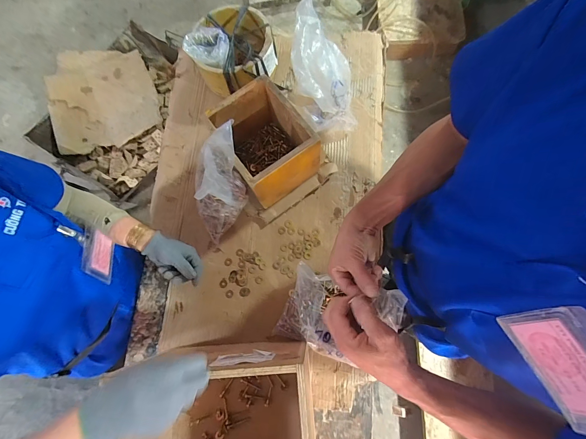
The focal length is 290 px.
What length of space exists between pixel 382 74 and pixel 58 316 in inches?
36.57

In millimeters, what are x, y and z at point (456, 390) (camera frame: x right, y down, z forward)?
(215, 226, 379)

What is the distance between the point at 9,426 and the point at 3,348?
60.78 inches

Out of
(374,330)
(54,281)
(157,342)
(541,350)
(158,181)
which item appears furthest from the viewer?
(158,181)

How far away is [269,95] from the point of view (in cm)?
65.1

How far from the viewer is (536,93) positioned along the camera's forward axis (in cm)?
24.0

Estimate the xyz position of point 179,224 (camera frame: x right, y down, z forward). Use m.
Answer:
(-0.293, 0.013, 0.743)

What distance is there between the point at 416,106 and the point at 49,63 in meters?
2.15

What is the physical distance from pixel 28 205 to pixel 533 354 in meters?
0.67

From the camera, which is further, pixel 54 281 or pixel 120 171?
pixel 120 171

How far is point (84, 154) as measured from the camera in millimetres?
1470

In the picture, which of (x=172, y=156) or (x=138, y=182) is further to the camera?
(x=138, y=182)

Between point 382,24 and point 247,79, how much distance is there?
1.24 meters

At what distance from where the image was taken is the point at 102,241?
556 mm

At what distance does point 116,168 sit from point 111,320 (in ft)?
3.57

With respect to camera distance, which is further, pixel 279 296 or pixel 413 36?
pixel 413 36

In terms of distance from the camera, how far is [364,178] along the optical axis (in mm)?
738

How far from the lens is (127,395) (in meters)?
0.32

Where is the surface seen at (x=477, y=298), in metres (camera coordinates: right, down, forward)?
(0.201, 0.086, 0.313)

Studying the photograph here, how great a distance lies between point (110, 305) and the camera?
2.057 feet

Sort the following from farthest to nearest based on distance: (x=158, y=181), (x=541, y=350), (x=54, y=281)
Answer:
(x=158, y=181), (x=54, y=281), (x=541, y=350)

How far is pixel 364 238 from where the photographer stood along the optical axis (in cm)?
45.9

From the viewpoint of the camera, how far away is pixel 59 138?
1430 mm
